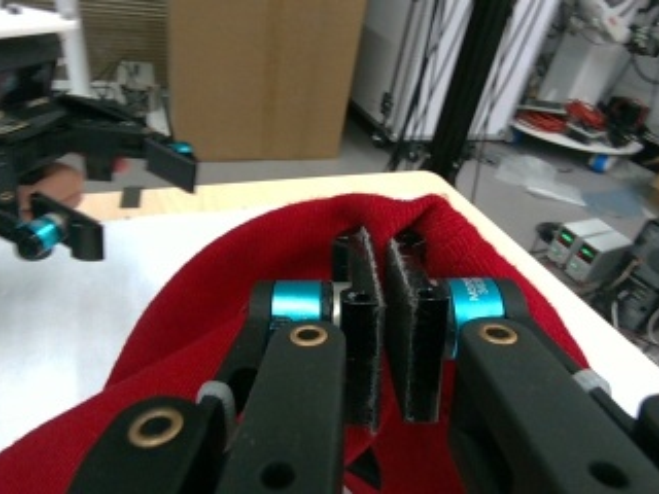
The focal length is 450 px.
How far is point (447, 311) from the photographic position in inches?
3.19

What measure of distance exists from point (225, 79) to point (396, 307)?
5.893 ft

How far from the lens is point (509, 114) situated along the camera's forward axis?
2341 millimetres

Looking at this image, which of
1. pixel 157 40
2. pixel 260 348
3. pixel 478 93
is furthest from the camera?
pixel 157 40

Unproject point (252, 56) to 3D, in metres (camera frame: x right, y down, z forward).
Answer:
(-0.292, -0.722, 1.687)

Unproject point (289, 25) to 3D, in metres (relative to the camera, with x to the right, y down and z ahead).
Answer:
(-0.149, -0.825, 1.659)

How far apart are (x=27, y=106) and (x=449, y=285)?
276 mm

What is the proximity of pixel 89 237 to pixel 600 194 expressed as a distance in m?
2.599

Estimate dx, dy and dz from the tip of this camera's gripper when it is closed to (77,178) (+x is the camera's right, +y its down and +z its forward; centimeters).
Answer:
(-16.9, -5.0, 17.1)

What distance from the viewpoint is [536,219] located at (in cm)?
199.3

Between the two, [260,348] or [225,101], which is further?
[225,101]

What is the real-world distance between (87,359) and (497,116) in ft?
7.806

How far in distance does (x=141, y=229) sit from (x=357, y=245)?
0.403 metres

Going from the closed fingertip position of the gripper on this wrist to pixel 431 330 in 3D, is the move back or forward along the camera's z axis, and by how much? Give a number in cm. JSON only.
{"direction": "back", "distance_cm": 3.0}

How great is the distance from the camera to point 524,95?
264.7 cm

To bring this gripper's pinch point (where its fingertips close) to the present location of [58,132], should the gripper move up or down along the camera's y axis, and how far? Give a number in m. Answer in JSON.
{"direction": "up", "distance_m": 0.074}

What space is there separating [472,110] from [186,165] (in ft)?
4.024

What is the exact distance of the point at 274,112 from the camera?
185.1cm

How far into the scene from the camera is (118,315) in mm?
359

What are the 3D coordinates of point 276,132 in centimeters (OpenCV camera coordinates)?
(-22.4, -48.8, 190.9)

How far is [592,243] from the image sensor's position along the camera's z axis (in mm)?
1560

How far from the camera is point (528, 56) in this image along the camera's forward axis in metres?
2.141

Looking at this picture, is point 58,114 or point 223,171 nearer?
point 58,114

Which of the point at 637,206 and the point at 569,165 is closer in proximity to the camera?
the point at 637,206

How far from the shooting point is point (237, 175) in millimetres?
1843

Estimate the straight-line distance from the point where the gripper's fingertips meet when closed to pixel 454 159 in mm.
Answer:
1402

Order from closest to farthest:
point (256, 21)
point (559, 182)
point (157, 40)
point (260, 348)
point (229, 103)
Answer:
point (260, 348)
point (256, 21)
point (229, 103)
point (157, 40)
point (559, 182)
